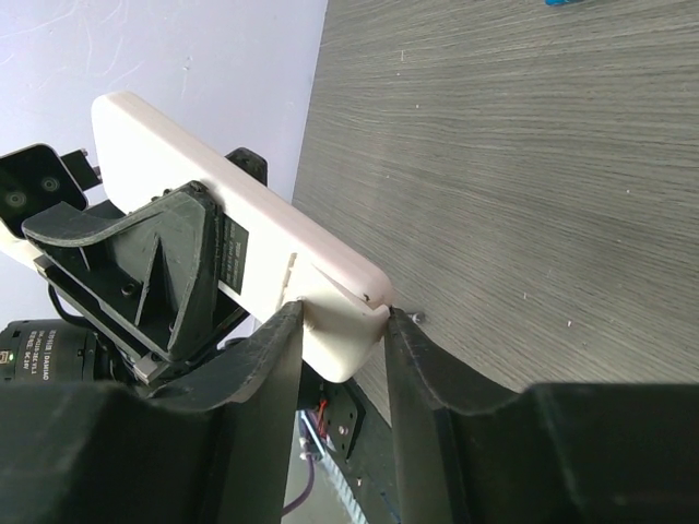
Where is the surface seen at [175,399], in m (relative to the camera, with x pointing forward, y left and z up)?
(0.066, 0.027, -0.021)

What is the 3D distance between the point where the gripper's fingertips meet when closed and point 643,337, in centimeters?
16.0

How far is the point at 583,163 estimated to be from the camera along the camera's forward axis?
242mm

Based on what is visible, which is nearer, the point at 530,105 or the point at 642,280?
the point at 642,280

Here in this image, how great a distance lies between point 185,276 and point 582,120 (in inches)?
9.08

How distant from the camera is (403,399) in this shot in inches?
4.05

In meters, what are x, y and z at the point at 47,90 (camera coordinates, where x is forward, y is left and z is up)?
(0.546, 0.392, 0.221)

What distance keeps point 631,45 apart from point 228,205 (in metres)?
0.23

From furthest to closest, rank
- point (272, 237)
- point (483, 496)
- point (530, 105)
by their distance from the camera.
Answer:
point (530, 105)
point (272, 237)
point (483, 496)

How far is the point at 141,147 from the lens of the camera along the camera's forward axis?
14.8 centimetres

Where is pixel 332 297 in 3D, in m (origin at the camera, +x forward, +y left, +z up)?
(0.132, 0.006, -0.011)

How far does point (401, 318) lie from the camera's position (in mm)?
128

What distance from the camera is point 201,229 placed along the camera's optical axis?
13.8 cm

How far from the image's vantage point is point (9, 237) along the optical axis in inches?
8.49

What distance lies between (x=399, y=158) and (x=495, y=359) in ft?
0.70

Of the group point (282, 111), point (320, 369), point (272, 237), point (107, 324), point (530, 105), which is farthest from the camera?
point (282, 111)

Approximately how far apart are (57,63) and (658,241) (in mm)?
668

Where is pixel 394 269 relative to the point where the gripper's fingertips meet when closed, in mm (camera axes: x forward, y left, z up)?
(256, -44, 11)

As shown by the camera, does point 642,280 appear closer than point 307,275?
No

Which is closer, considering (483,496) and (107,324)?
(483,496)

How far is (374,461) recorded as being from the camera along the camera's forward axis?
0.41m

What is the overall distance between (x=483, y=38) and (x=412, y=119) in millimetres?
94

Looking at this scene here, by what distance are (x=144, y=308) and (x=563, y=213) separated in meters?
0.23

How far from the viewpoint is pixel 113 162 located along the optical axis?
0.536ft

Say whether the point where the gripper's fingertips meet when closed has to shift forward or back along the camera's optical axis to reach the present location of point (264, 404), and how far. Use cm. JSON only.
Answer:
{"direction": "back", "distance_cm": 6.2}

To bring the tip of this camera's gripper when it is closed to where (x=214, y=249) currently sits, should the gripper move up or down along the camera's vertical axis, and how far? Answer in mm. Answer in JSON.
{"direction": "up", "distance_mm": 22}

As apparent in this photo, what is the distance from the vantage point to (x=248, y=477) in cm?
7.5
